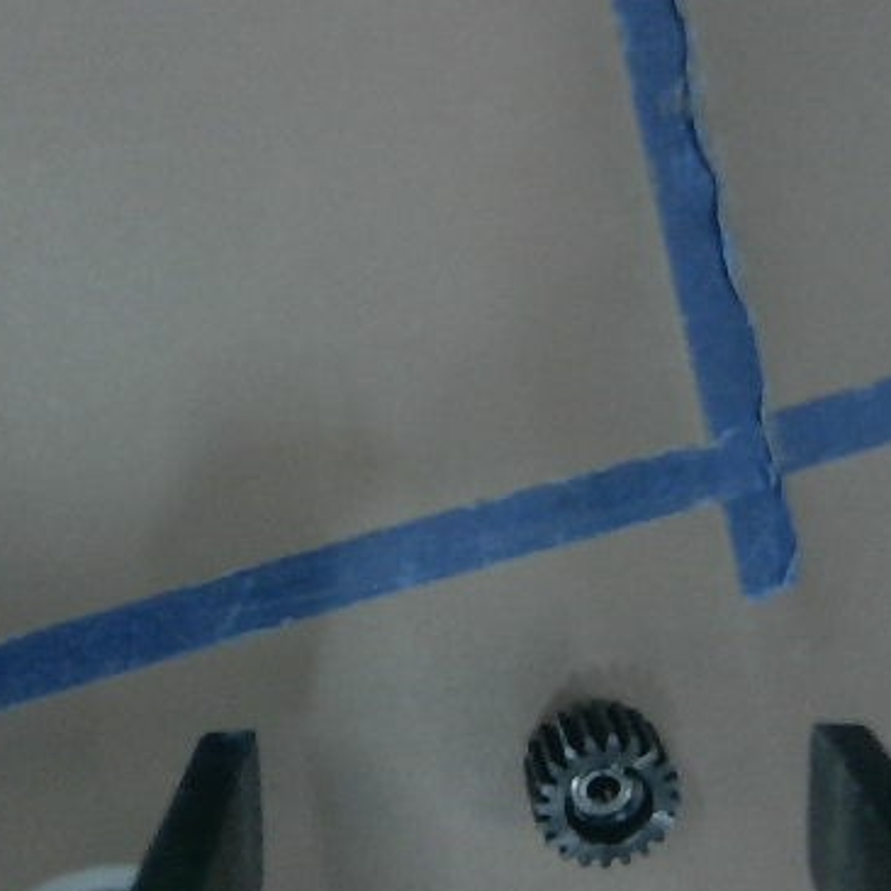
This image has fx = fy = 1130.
How far is the small black toothed bearing gear from my fingertips (m)?
=> 0.013 meters
